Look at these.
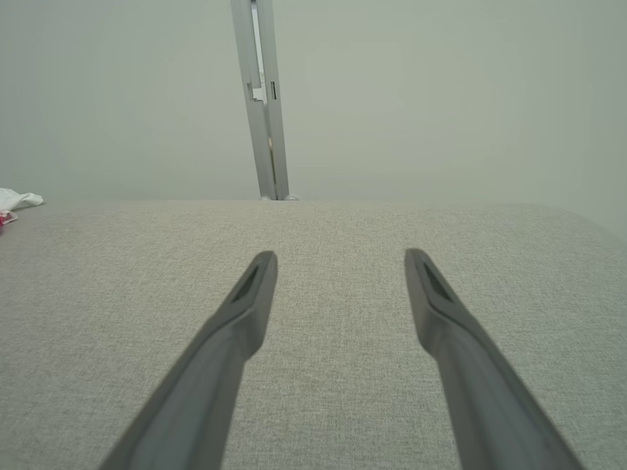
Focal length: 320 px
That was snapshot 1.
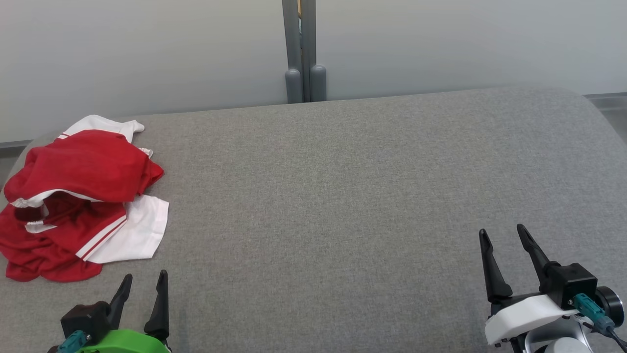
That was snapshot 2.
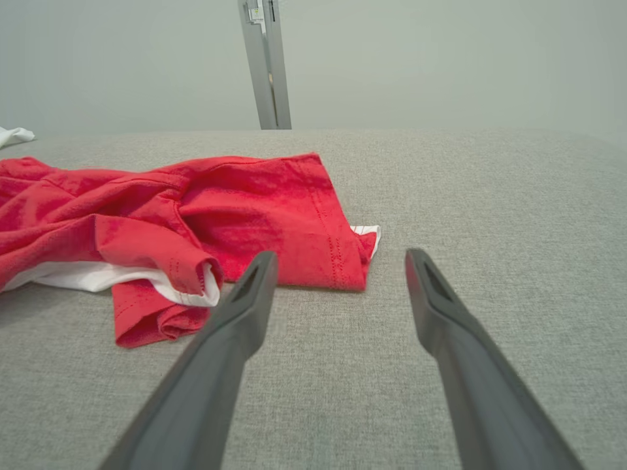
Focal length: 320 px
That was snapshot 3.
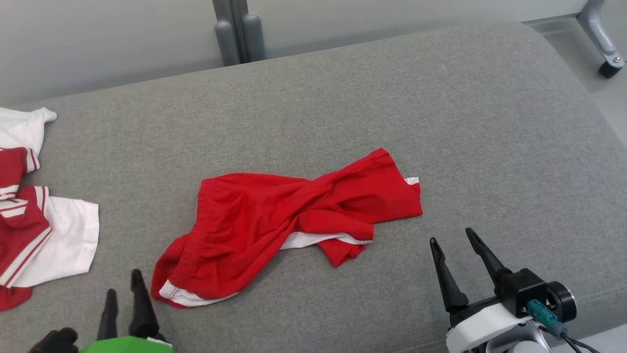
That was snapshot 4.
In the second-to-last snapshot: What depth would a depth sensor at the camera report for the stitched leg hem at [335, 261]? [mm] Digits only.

206

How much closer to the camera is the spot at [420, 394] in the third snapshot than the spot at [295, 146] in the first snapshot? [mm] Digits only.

600

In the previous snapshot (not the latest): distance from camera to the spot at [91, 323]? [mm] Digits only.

207

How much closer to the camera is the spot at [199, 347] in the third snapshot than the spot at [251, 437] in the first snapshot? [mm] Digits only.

122

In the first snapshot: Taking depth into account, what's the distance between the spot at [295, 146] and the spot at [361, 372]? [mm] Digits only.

621

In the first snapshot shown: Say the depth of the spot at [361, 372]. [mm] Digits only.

225

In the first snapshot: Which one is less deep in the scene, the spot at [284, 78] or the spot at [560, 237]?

spot at [560, 237]

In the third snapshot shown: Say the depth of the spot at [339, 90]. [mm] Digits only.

709

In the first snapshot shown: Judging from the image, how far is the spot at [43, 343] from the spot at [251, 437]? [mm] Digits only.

196

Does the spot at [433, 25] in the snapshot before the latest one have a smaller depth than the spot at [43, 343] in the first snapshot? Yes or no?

no

